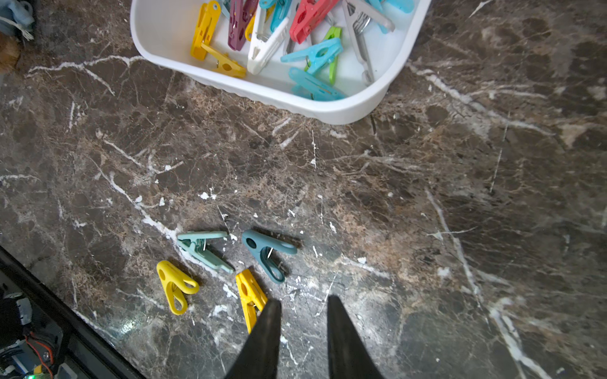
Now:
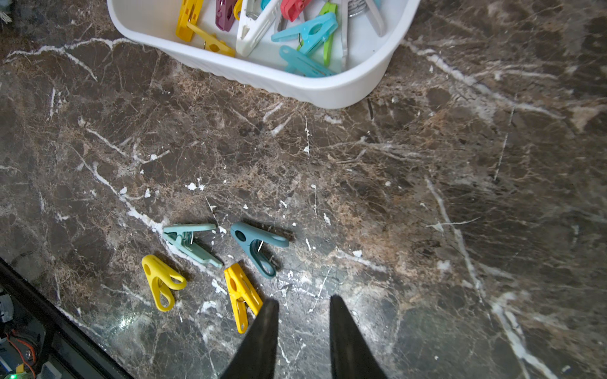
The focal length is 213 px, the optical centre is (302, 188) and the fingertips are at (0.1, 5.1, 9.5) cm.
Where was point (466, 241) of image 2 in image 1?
[464, 249]
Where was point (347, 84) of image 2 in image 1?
[353, 107]
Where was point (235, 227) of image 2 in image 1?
[246, 235]
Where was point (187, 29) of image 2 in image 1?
[200, 49]
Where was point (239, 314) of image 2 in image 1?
[250, 318]
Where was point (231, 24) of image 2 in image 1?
[243, 44]
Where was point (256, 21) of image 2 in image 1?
[266, 42]
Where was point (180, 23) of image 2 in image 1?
[195, 44]
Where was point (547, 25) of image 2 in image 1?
[537, 49]
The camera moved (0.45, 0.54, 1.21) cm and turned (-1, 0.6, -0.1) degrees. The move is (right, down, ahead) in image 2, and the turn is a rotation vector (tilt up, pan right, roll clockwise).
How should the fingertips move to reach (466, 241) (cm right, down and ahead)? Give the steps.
Same point in image 1: (464, 249)
Lens distortion: small
Corrected for the turn = (464, 249) rotated by (1, -0.6, 0.1) degrees = (460, 245)
Parallax in x = 460 - 466 = -6 px, too small to triangulate
Depth by eye ≈ 15.4 cm
Right of the camera ≈ 11.9 cm
Down from the camera ≈ 3.6 cm
From the fingertips = (right, down, depth) - fingertips = (11.9, 3.6, 15.4) - (0.1, 5.1, 9.5) = (11.8, -1.5, 5.9) cm
If I closed now, would that point be between the fingertips? no
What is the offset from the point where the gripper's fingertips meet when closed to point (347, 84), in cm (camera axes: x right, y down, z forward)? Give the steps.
Same point in image 1: (353, 107)
Lens distortion: small
Corrected for the turn = (353, 107) rotated by (1, -0.6, 0.1) degrees = (351, 103)
Parallax in y = 103 - 84 = 19 px
Pixels from centre = 103 - 188 = -85 px
Depth = (focal length × move down - pixels from centre × move ahead) / parallax = (213 × 0.54 - (-85) × 1.21) / 19 = (115.02 - (-102.85)) / 19 = 217.87 / 19 = 11.5 cm
Right of the camera ≈ 2.5 cm
Down from the camera ≈ -5.2 cm
From the fingertips = (right, down, depth) - fingertips = (2.5, -5.2, 11.5) - (0.1, 5.1, 9.5) = (2.4, -10.3, 2.0) cm
If I closed now, would that point be between the fingertips? no
